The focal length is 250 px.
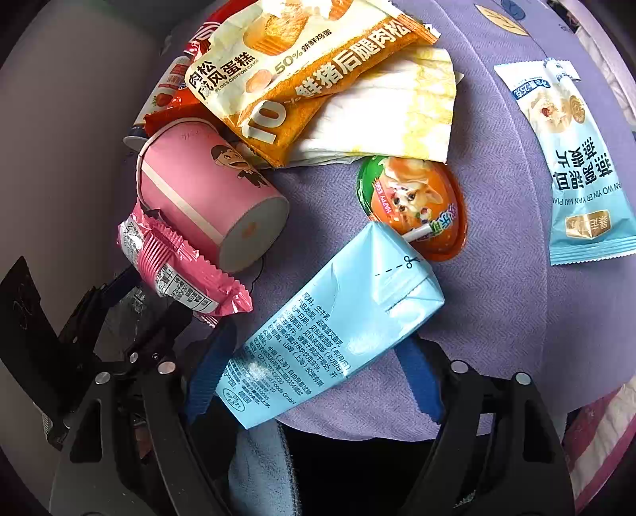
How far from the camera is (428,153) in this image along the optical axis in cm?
9.4

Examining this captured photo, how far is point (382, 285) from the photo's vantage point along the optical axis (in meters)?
0.082

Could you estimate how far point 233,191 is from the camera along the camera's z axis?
113mm

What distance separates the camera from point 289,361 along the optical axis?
96mm

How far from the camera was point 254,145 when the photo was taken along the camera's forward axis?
0.119m

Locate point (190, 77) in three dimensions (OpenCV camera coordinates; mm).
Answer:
(-74, -107, 103)

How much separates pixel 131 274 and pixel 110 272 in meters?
0.148

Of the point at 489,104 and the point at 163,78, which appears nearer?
the point at 489,104

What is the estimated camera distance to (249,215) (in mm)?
115

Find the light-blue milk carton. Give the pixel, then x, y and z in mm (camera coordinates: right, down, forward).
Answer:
[334,325], at (7, 26, 88)

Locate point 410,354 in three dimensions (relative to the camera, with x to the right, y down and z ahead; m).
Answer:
(0.039, 0.040, 0.087)

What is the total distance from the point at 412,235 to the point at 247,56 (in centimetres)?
13.6

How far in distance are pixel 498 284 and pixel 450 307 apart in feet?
0.102

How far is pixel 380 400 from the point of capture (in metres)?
0.127

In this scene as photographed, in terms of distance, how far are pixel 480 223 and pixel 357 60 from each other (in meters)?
0.106

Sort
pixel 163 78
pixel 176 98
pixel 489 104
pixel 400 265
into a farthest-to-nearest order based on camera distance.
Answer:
pixel 163 78 → pixel 176 98 → pixel 489 104 → pixel 400 265

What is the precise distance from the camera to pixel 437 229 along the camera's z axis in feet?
0.346

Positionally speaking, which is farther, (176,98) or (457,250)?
(176,98)
